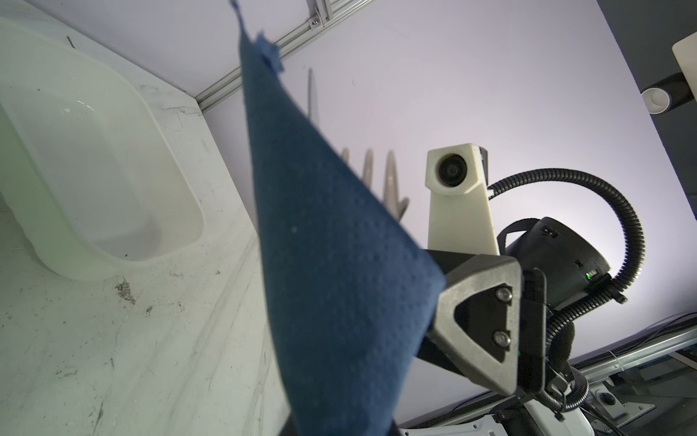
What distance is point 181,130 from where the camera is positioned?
1.704ft

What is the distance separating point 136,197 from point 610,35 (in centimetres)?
98.7

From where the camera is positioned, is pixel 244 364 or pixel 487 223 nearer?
pixel 487 223

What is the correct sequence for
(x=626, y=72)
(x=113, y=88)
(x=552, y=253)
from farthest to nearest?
(x=626, y=72)
(x=113, y=88)
(x=552, y=253)

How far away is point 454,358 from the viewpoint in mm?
110

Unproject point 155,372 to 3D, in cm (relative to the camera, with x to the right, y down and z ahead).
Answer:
(-20.8, 16.5, 27.4)

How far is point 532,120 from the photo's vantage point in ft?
1.941

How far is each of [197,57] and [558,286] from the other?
738 mm

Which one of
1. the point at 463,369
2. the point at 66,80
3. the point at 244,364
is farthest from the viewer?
the point at 244,364

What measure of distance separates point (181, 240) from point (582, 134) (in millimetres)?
850

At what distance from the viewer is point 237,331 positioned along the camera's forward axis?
0.414 metres

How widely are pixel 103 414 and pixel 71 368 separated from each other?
48 mm

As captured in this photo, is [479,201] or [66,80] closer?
[479,201]

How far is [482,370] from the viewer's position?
11.4 cm

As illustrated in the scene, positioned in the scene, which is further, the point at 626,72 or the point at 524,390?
the point at 626,72

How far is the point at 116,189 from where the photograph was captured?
1.069ft

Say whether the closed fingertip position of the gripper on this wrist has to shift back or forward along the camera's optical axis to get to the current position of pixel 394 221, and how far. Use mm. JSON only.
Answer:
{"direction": "back", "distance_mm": 39}

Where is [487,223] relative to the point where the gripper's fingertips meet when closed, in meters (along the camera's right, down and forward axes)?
(0.098, -0.046, 0.071)

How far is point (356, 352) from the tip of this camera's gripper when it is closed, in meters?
0.047

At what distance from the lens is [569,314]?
0.204m

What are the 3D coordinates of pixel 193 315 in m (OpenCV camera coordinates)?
(-0.212, 0.135, 0.351)

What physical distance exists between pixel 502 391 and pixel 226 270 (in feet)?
1.467

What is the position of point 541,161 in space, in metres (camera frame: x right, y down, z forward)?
(0.484, -0.121, 0.596)

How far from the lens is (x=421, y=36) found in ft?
2.003

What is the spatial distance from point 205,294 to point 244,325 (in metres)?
0.092

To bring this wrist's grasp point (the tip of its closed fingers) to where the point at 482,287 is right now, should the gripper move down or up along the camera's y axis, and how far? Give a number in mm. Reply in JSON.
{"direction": "up", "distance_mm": 18}

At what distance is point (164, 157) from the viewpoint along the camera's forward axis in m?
0.352
